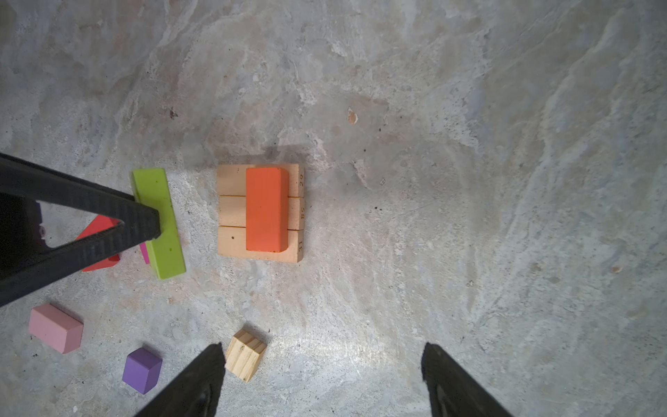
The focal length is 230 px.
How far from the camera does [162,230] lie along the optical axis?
13.9 centimetres

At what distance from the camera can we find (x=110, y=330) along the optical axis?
262mm

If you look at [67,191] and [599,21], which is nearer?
[67,191]

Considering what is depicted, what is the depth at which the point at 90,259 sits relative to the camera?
114mm

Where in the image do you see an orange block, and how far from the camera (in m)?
(266, 209), 0.179 m

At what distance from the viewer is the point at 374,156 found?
0.18m

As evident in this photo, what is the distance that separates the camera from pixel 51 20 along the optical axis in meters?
0.26

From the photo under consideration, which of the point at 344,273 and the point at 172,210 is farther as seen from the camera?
the point at 344,273

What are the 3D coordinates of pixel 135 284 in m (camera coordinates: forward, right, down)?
(0.251, -0.200, 0.060)

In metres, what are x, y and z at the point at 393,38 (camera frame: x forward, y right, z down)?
(0.177, 0.054, -0.131)

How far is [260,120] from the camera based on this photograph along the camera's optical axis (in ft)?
0.68

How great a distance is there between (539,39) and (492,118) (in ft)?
0.17

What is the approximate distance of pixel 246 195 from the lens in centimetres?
18.3

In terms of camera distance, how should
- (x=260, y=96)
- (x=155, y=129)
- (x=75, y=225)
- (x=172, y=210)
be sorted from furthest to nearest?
(x=75, y=225) → (x=155, y=129) → (x=260, y=96) → (x=172, y=210)

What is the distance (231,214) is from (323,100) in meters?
0.12

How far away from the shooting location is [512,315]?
167 mm

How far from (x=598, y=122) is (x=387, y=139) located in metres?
0.13

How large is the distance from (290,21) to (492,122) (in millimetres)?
176
